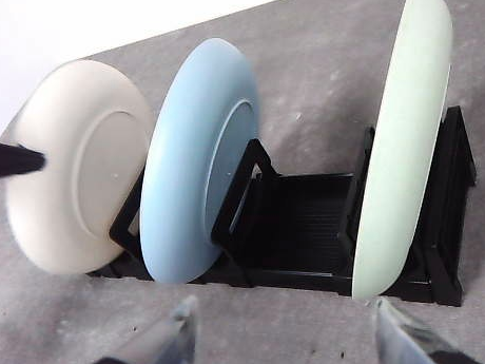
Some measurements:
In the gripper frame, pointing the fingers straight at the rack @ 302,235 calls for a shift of 1.4 cm to the right and 9.6 cm down.
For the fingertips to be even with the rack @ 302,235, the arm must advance 28.4 cm.
